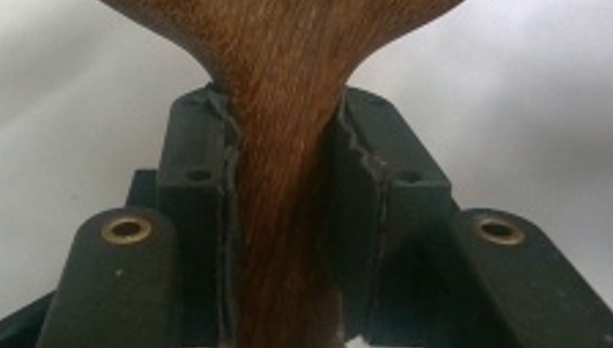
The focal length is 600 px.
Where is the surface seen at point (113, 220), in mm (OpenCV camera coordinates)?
(-24, 6, 71)

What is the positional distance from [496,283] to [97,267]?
4.2 centimetres

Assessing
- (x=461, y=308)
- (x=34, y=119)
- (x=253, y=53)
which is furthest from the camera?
(x=34, y=119)

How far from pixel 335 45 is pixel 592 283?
0.183 meters

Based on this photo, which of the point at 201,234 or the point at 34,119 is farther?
the point at 34,119

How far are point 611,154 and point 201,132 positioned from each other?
254mm

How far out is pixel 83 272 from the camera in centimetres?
6.2

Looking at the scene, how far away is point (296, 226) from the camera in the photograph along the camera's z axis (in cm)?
9.5

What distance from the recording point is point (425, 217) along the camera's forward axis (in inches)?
3.12

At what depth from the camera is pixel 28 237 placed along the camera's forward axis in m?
0.184

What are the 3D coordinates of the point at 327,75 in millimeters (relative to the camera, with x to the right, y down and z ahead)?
(3, -16, 96)

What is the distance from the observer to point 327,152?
96 mm

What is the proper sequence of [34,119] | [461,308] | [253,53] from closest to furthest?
[461,308] → [253,53] → [34,119]

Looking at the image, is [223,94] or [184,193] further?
[223,94]

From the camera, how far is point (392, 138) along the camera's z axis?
0.090 metres

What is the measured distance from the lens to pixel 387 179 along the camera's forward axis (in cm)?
7.8

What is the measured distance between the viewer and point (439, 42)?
31.4cm

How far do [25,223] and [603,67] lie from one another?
0.984ft

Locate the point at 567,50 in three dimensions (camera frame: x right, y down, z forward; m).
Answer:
(0.140, -0.068, 0.339)

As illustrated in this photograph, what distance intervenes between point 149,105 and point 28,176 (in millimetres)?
57

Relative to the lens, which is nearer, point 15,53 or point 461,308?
point 461,308

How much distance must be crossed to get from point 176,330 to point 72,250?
0.052 ft

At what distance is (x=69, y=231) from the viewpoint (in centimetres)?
18.9
